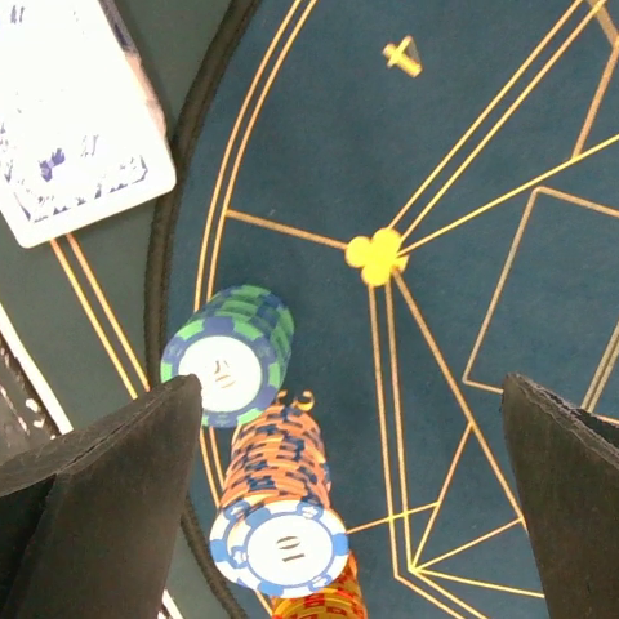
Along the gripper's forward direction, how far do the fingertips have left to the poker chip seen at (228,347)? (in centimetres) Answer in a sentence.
The forward offset of the poker chip seen at (228,347) from the gripper's fingertips along the approach axis is 4 centimetres.
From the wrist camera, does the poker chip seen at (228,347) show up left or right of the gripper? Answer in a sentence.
To line up with the poker chip seen at (228,347), the gripper must shift left.
